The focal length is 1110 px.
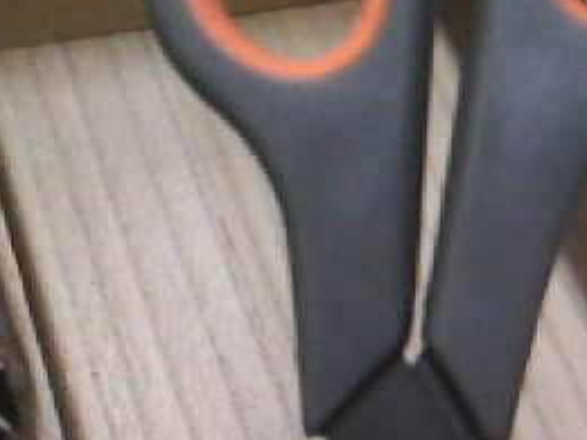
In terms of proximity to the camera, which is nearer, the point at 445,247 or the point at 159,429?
the point at 445,247

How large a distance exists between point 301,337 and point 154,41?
0.24 meters

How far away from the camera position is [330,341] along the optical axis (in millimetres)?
112

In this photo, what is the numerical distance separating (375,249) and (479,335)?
14 mm

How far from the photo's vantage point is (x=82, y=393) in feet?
0.90

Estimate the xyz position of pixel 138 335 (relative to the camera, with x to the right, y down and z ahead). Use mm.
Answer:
(-39, 29, 285)

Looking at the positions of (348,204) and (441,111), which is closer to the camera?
(348,204)

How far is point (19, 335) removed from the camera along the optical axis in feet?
0.75

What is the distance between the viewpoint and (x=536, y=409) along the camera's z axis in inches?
11.60

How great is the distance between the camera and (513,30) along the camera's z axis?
0.368 ft

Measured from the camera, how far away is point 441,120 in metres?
0.34

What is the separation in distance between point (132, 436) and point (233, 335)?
1.48 inches

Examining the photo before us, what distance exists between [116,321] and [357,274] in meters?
0.18

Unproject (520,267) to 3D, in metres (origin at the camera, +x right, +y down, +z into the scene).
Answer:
(0.023, 0.005, 0.111)

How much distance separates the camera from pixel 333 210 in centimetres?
11.2

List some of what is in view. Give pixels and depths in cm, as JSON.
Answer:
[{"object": "scissors", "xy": [409, 262], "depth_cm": 11.3}]

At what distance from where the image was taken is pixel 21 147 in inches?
12.13

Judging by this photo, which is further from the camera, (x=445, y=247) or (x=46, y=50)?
(x=46, y=50)
